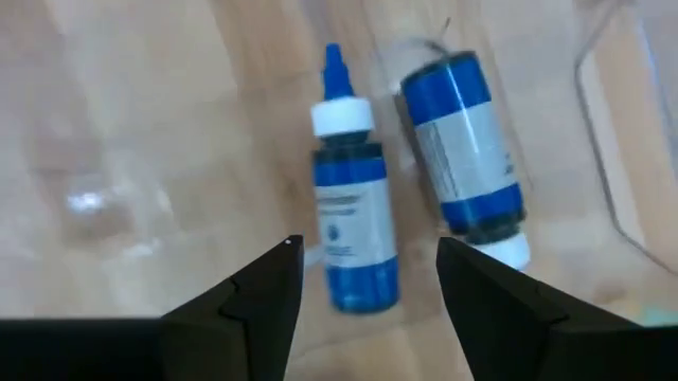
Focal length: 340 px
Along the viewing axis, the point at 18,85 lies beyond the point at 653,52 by 32 mm.
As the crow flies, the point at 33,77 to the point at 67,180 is 64 mm.
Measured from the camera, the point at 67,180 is 208 mm away.
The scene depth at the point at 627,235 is 182 mm.
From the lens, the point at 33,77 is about 204 mm away.
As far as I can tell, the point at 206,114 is 196 mm from the camera.
